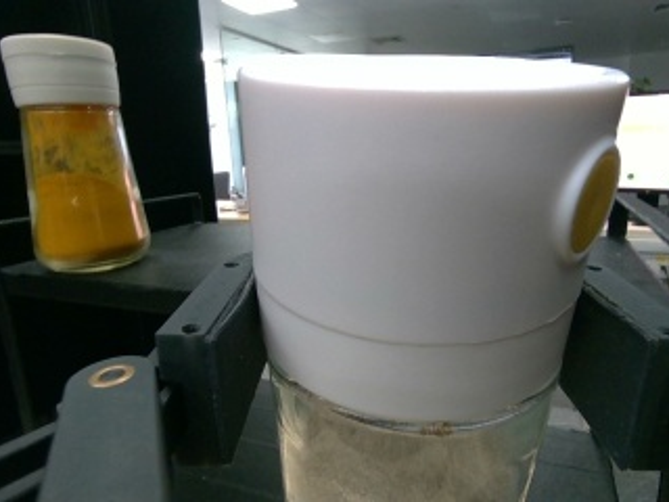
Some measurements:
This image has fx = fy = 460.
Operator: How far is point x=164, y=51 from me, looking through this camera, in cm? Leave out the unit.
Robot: 125.8
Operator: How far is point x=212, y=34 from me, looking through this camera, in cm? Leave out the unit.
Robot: 506.4
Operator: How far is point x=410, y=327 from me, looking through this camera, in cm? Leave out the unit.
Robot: 6.3
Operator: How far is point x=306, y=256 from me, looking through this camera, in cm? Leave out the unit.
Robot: 6.6
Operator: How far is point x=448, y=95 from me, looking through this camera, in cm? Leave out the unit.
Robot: 5.1
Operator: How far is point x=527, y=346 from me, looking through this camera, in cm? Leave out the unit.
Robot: 6.8
